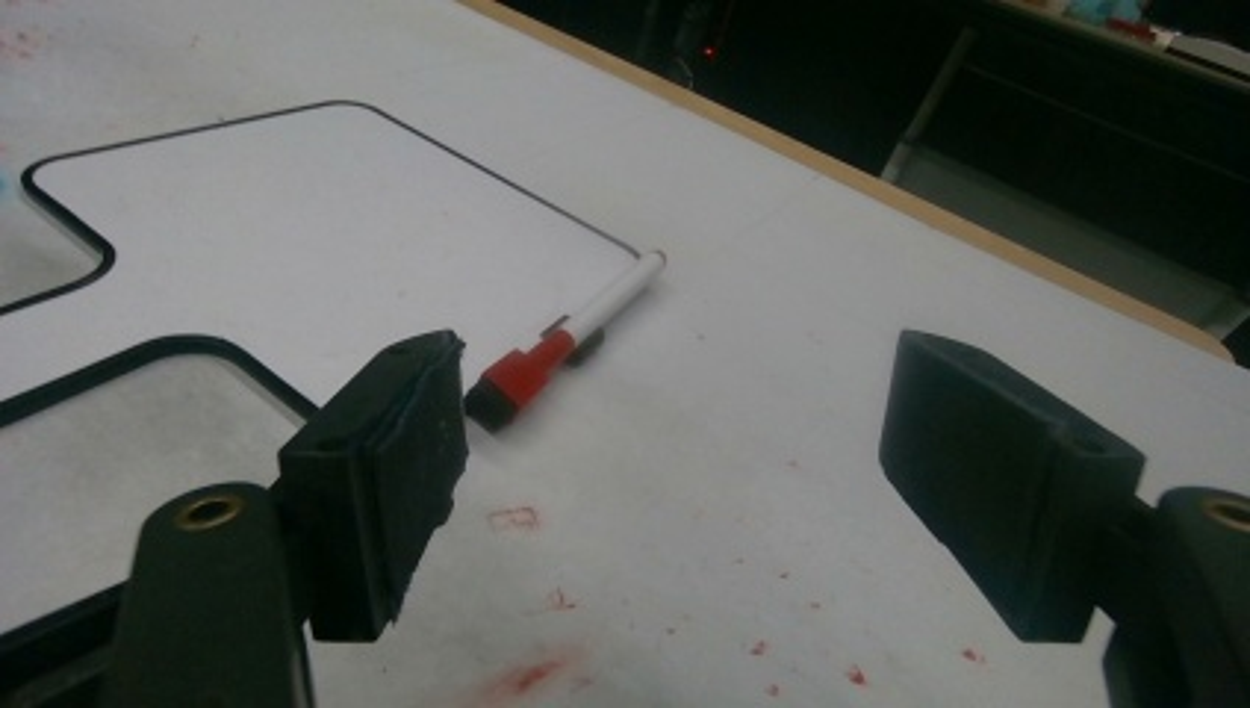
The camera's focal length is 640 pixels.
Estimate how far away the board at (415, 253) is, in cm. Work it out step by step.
Physical span ~ 19.8 cm
Endpoints: (113, 253), (632, 253)
Apparent span = 632 - 113 = 519 px
Depth = focal length * physical span / apparent span = 640 * 19.8 / 519 = 24.4 cm
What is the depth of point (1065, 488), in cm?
6.9
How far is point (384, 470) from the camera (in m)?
0.071
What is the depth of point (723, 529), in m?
0.196
